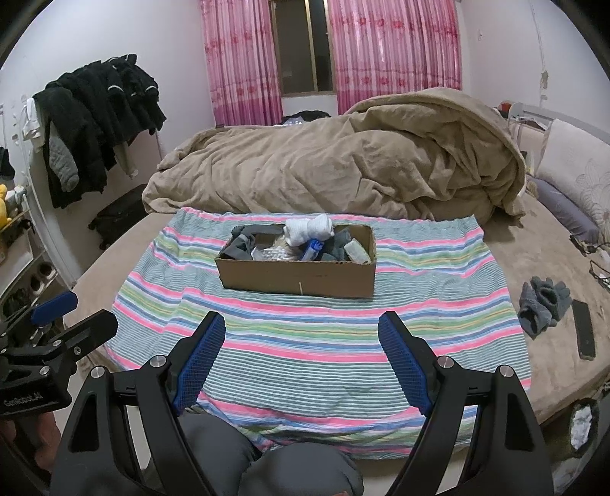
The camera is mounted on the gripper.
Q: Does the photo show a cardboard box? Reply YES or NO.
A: YES
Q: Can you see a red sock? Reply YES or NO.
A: NO
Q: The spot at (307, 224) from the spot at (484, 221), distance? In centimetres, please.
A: 57.6
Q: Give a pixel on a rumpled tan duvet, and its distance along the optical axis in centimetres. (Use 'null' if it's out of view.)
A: (343, 164), 52.1 cm
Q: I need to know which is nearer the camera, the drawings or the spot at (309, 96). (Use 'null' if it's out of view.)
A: null
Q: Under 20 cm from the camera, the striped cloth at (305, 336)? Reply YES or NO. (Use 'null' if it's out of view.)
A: NO
